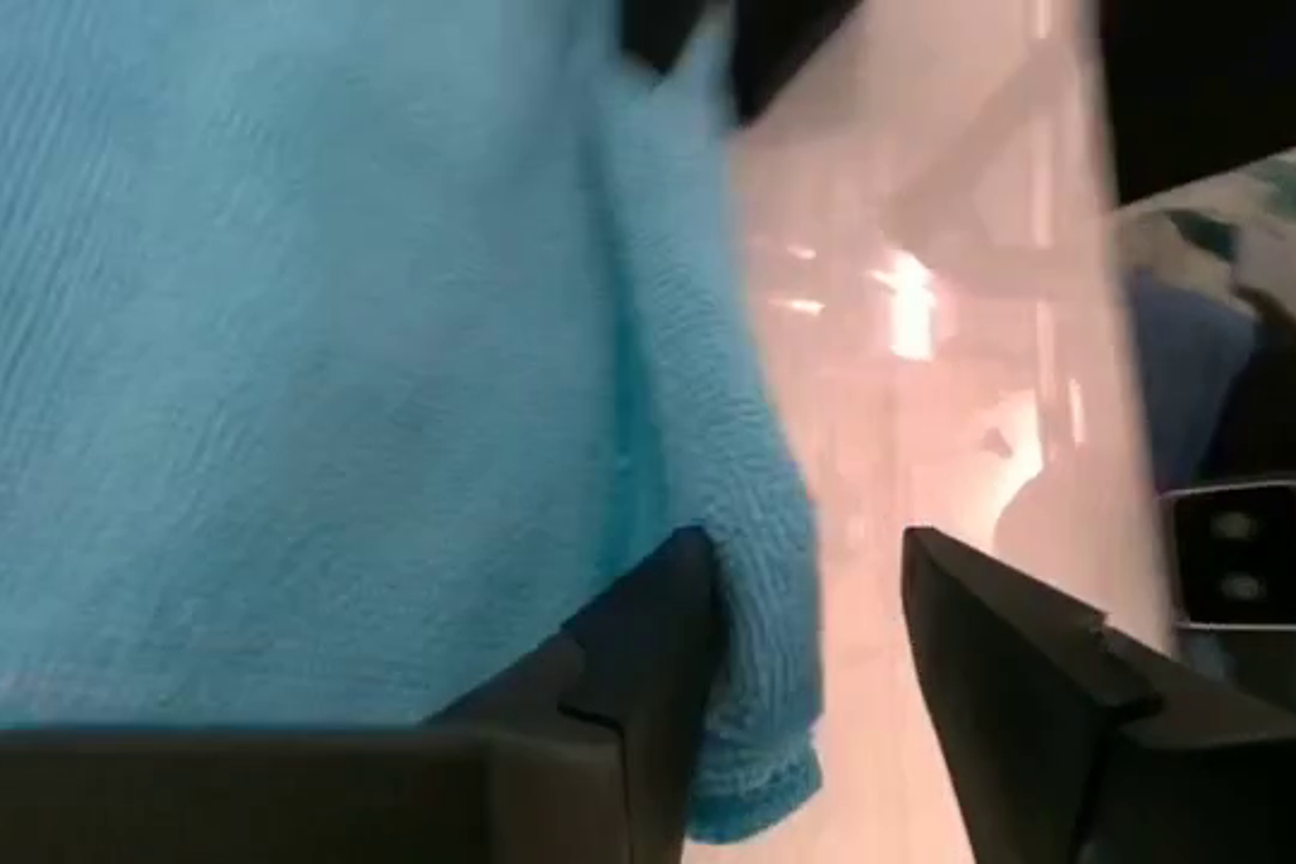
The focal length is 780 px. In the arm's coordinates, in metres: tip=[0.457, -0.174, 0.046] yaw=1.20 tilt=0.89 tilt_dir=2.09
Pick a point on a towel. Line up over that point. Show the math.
Towel: at (363, 392)
Going straight down, the gripper lands at: (807, 573)
Gap right in the picture ≈ -0.054 m
Gap up in the picture ≈ 0.027 m
Picture right, in the arm's axes = (cos(yaw), sin(yaw)) = (cos(1.20), sin(1.20)) = (0.362, 0.932)
Picture up, in the arm's axes = (-sin(yaw), cos(yaw)) = (-0.932, 0.362)
Move = gap right · picture right + gap up · picture up = -0.054 · (0.362, 0.932) + 0.027 · (-0.932, 0.362) = (-0.045, -0.041) m
Target = tip + move = (0.457, -0.174) + (-0.045, -0.041) = (0.412, -0.215) m
Distance to move = √((-0.045)² + (-0.041)²) = 0.061 m
Lined up to begin with (within 0.02 m)? 0.061 ≥ 0.02, so no
